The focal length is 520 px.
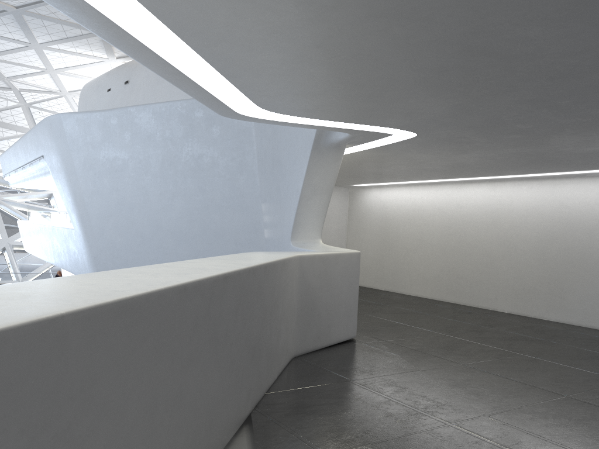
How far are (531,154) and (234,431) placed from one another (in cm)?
832

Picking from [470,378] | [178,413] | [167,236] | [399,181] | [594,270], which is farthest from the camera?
[399,181]

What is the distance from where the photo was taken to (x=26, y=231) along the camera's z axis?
97.3ft

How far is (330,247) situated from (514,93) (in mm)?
5738

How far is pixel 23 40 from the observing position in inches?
1365

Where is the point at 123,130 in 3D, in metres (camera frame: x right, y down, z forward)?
(-5.75, -3.07, 16.96)

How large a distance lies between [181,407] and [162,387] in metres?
0.44

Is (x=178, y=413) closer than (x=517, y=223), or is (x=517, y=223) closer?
(x=178, y=413)

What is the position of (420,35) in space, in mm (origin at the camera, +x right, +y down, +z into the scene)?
(1052, -1639, 4494)

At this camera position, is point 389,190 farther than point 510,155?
Yes

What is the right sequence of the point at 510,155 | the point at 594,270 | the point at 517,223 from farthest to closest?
1. the point at 517,223
2. the point at 594,270
3. the point at 510,155

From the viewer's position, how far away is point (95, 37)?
114 feet

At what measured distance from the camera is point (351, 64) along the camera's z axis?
5302 millimetres

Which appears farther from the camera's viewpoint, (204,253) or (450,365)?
(204,253)

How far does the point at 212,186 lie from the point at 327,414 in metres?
10.1

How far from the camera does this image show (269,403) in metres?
6.18

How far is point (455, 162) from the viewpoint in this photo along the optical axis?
12265 millimetres

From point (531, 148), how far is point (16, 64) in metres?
39.3

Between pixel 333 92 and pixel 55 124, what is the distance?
1572 centimetres

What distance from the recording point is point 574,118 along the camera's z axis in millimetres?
7431

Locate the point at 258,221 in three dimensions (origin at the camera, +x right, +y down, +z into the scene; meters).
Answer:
(-1.12, -0.07, 14.14)

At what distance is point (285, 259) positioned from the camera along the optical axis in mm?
7351

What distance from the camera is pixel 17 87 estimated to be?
4278 cm
